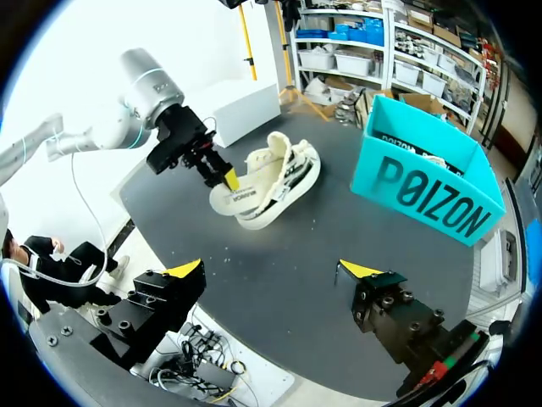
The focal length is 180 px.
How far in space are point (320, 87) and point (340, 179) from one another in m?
2.37

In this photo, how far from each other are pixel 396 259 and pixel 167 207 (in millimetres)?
578

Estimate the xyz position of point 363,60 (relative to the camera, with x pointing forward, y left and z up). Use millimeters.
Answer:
(1307, -1005, 1542)

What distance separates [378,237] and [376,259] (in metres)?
0.05

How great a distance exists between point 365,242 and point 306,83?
2.74m

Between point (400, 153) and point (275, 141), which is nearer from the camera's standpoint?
point (400, 153)

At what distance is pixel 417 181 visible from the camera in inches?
10.06

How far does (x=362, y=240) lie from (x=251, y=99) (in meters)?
0.55

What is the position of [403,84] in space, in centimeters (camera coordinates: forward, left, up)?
(127.9, -149.2, 132.9)

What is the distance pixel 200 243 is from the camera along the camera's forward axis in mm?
364

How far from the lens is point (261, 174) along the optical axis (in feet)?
1.18

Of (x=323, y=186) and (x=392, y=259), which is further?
(x=323, y=186)

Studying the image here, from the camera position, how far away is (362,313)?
0.228 ft

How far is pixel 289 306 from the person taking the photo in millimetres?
266

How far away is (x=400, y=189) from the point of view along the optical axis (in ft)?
0.97

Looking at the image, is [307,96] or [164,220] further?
[307,96]

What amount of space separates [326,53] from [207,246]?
2278mm

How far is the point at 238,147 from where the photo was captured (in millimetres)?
568

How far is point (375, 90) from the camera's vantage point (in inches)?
66.23

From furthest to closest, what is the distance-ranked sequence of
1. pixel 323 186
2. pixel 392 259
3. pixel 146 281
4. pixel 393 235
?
pixel 323 186 → pixel 393 235 → pixel 392 259 → pixel 146 281

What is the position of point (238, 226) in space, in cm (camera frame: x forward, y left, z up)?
(37.8, 7.2, -5.4)

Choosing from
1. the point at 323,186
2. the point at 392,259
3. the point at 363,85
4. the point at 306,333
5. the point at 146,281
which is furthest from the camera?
the point at 363,85

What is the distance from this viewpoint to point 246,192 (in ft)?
1.10
